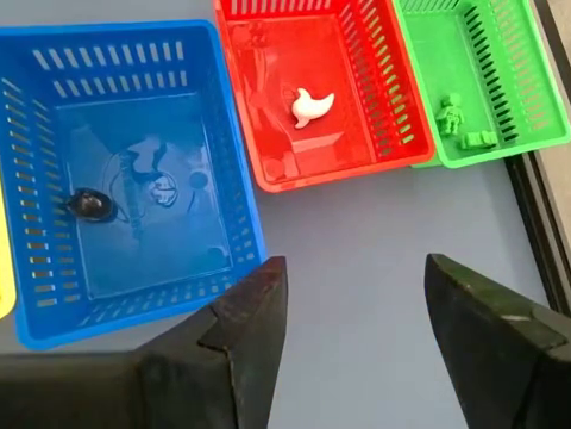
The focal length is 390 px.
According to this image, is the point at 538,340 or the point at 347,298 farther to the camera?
the point at 347,298

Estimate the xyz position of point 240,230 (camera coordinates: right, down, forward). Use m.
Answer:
(-0.025, 0.009, 0.225)

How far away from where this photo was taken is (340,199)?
274 millimetres

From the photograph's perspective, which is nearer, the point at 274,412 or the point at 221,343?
the point at 221,343

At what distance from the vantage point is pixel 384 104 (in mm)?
265

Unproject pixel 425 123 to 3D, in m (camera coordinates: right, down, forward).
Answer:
(0.087, -0.057, 0.235)

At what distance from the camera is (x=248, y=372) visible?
0.227 ft

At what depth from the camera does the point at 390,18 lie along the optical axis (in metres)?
0.24

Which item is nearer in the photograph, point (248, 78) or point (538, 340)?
point (538, 340)

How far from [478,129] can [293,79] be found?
0.16 meters

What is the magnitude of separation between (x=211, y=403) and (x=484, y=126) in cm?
32.2

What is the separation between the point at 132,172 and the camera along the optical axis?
0.25 metres

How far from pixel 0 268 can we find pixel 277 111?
181 mm

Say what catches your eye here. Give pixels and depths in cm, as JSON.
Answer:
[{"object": "red basket", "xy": [322, 82], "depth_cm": 28.6}, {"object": "blue basket", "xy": [118, 179], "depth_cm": 24.9}, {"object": "dark trinket", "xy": [89, 205], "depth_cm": 23.0}]

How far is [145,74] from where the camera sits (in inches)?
9.52

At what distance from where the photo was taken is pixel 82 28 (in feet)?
0.67

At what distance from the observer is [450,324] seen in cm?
8.7

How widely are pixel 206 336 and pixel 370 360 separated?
0.726ft
